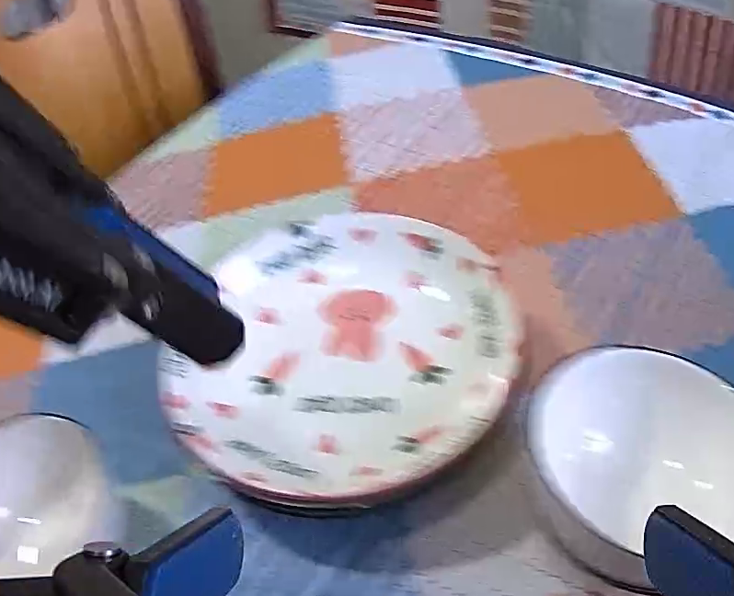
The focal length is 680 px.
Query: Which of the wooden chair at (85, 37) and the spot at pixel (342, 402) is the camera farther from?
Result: the wooden chair at (85, 37)
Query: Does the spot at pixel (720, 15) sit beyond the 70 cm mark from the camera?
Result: yes
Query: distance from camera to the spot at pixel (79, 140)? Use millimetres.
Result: approx. 778 mm
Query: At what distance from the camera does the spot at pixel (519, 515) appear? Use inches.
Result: approx. 13.1 in
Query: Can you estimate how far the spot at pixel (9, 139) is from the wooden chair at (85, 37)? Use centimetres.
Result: approx. 67.2 cm
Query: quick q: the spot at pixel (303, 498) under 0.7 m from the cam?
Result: yes
